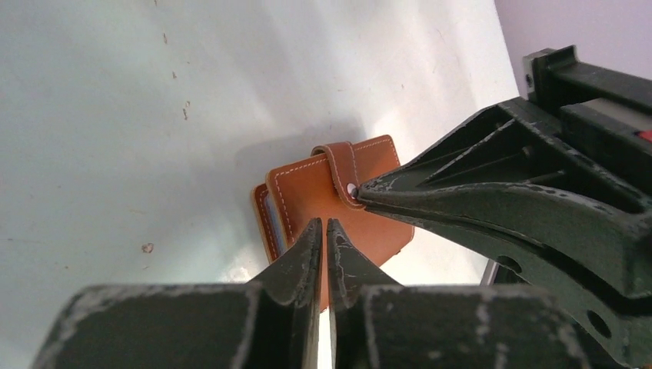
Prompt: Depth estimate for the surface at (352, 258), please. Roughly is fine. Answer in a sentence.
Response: The surface at (352, 258) appears at a camera distance of 10 centimetres.

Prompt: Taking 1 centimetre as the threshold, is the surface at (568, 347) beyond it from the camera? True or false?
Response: true

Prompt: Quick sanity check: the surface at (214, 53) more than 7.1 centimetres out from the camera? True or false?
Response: true

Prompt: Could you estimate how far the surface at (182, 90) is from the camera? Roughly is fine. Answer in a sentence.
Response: The estimated depth of the surface at (182, 90) from the camera is 14 centimetres.

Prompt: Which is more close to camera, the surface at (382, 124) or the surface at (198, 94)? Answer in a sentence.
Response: Of the surface at (382, 124) and the surface at (198, 94), the lower depth value goes to the surface at (198, 94).

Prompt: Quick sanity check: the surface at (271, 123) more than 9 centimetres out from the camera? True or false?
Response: true

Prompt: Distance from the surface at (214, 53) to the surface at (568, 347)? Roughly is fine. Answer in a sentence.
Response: Taking depth into account, the surface at (568, 347) and the surface at (214, 53) are 16 centimetres apart.

